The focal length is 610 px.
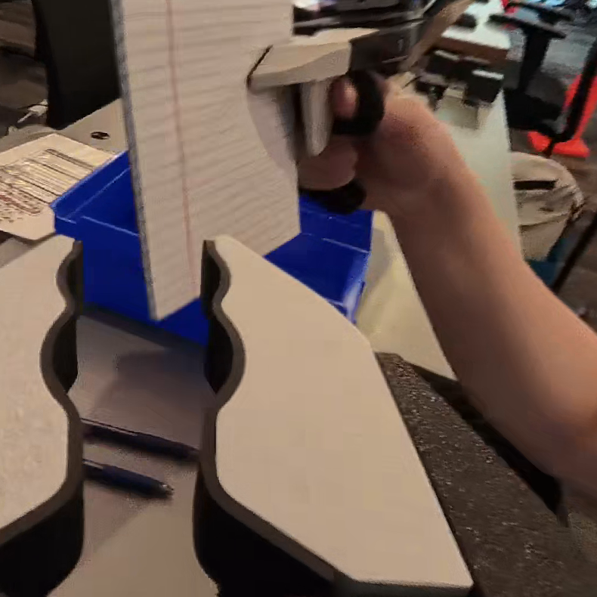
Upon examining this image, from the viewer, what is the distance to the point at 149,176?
0.234 m

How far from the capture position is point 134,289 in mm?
556

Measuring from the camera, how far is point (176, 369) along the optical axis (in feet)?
1.803

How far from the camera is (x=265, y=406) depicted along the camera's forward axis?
0.086 metres

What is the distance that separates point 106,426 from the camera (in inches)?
17.95

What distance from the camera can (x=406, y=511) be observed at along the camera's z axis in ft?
0.250

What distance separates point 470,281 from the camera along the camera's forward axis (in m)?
0.446

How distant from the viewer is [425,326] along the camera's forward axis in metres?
0.722
